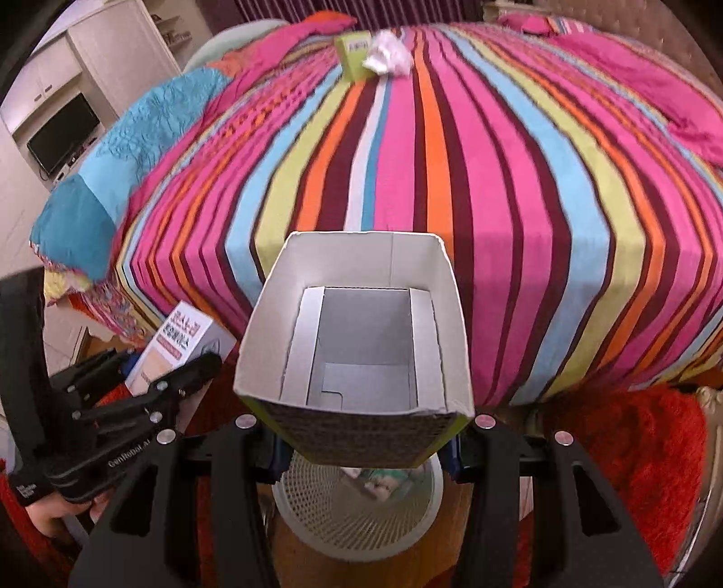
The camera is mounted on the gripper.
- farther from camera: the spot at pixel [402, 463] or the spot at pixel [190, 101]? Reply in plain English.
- Probably the spot at pixel [190, 101].
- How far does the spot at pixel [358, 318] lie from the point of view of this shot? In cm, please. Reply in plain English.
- Approximately 9.0 cm.
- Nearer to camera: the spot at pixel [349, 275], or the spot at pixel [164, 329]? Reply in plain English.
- The spot at pixel [349, 275], I think.
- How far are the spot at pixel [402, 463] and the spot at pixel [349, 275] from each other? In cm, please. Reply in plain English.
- approx 6.8 cm
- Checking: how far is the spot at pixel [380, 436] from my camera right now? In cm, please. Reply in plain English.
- Depth: 6.3 cm.
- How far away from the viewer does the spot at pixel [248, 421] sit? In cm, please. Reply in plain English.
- 7.5 cm.
